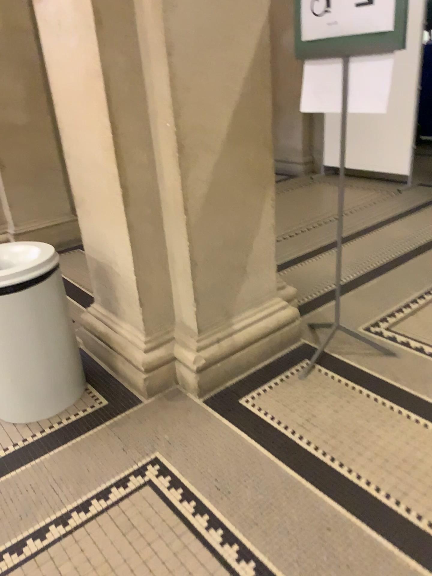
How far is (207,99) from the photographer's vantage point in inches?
75.9

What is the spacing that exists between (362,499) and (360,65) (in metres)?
1.67

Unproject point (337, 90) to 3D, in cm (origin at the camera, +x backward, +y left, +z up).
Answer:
(-206, -52, 84)

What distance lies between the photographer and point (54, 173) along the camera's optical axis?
427cm

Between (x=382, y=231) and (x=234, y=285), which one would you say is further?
(x=382, y=231)

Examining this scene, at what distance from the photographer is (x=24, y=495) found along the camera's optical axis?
5.95 ft

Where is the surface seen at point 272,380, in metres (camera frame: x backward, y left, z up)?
(-2.38, -0.27, -0.47)

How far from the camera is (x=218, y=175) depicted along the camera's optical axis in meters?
2.07

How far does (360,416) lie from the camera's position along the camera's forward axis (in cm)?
208

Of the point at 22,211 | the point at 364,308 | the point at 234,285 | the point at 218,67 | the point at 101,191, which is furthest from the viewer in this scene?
the point at 22,211

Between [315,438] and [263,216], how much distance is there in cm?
104

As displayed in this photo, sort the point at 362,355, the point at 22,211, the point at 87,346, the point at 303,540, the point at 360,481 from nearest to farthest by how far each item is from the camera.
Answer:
the point at 303,540
the point at 360,481
the point at 362,355
the point at 87,346
the point at 22,211

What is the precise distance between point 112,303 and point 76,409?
22.1 inches

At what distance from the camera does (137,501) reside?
175 cm

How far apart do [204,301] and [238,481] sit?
2.62ft

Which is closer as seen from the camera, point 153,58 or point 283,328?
point 153,58

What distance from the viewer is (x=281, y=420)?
6.87ft

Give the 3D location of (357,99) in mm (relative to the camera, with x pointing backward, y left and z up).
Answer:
(-2008, -590, 785)

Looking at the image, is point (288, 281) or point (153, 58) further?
point (288, 281)

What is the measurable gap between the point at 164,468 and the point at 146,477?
3.1 inches

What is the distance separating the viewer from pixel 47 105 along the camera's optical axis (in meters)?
4.07

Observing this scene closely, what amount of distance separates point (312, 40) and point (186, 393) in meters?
1.67

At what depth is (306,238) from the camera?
418 cm
